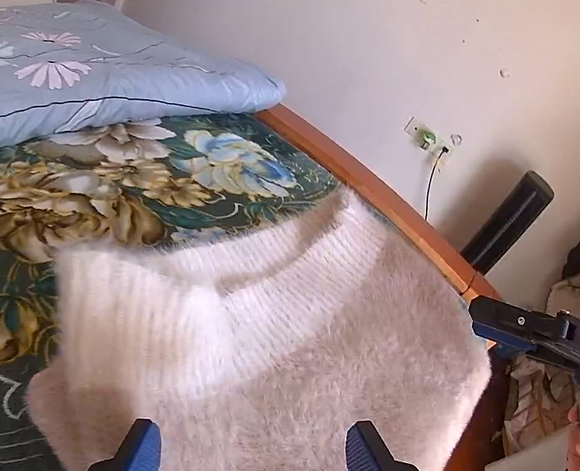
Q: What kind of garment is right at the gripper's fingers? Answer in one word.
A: Sweater
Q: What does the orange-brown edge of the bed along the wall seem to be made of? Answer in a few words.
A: Varnished or painted wood
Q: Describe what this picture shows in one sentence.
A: A fluffy pale sweater with a ribbed collar is in front of the gripper, over a bed with dark floral bedding and a light blue flowered quilt beside a white wall.
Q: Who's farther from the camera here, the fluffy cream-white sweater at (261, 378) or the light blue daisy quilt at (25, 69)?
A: the light blue daisy quilt
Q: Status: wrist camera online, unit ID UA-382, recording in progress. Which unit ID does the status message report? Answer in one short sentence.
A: The unit ID is UA-382.
